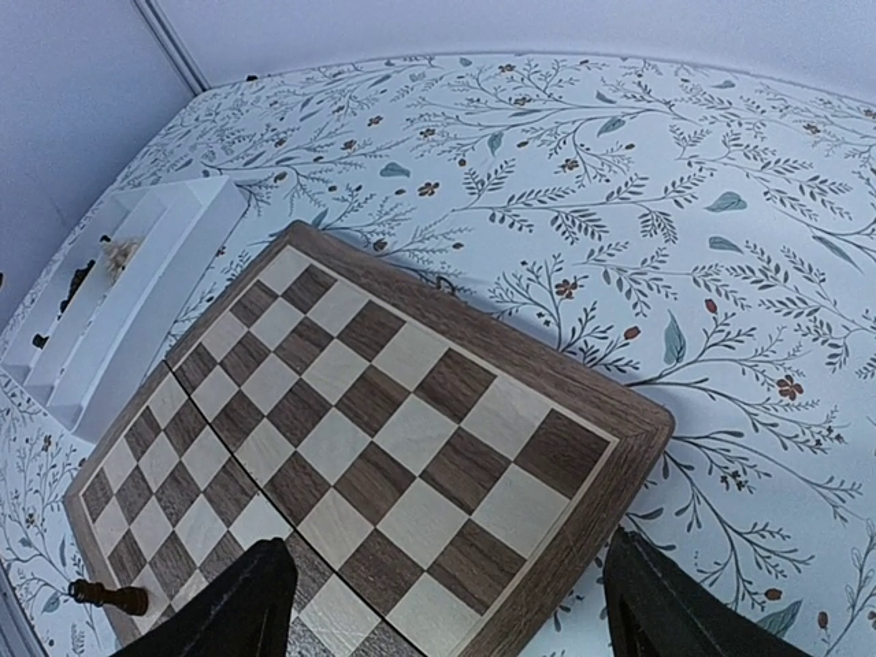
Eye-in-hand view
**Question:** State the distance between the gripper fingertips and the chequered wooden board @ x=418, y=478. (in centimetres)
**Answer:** 10.8

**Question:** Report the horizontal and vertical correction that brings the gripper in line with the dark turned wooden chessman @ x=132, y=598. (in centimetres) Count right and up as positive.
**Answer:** -17.1, -12.8

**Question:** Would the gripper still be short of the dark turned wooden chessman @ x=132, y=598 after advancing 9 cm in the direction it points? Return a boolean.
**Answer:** false

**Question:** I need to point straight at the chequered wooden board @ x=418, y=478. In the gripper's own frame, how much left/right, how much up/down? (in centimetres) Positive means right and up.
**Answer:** -1.1, -5.9

